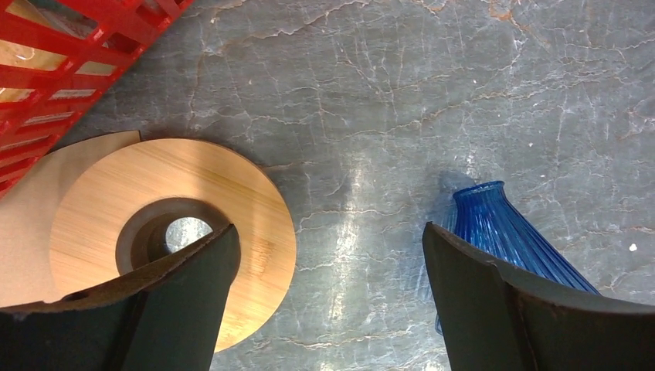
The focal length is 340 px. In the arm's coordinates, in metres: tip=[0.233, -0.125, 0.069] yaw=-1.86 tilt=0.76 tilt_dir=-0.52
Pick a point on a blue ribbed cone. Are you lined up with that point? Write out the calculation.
Blue ribbed cone: at (506, 231)
Spot straight below the gripper: (308, 202)
Gap right in the picture ≈ 0.111 m
Gap up in the picture ≈ -0.015 m
Picture right, in the arm's axes = (cos(yaw), sin(yaw)) = (cos(-1.86), sin(-1.86)) = (-0.285, -0.958)
Picture up, in the arm's axes = (-sin(yaw), cos(yaw)) = (0.958, -0.285)
Move = gap right × picture right + gap up × picture up = 0.111 × (-0.285, -0.958) + (-0.015) × (0.958, -0.285) = (-0.046, -0.102) m
Target = tip + move = (0.233, -0.125) + (-0.046, -0.102) = (0.187, -0.227) m
Distance to move = √((-0.046)² + (-0.102)²) = 0.112 m
Lined up (within 0.02 m)? 0.112 ≥ 0.02, so no
